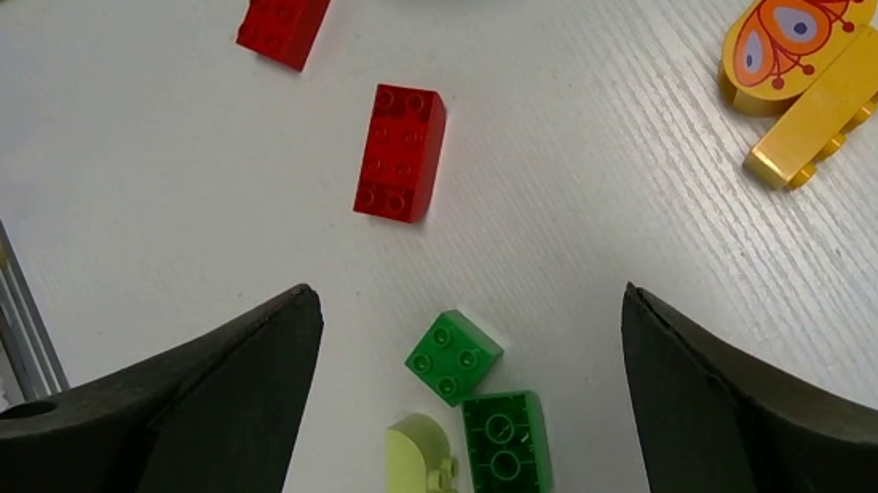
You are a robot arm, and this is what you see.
Laterally, the yellow lego lies away from the gripper tips by 13 centimetres right.
The camera is separated from the yellow lego by 23 centimetres.
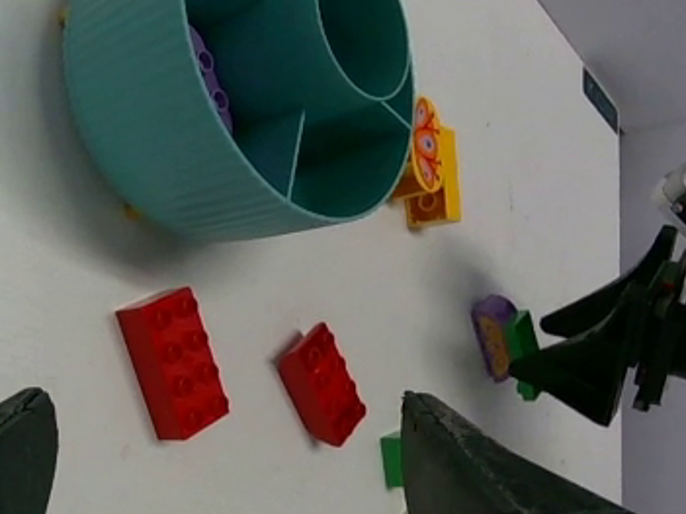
Laterally, the bowl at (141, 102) lies away from the gripper tips by 4 centimetres left.
The camera is separated from the bowl by 28 centimetres.
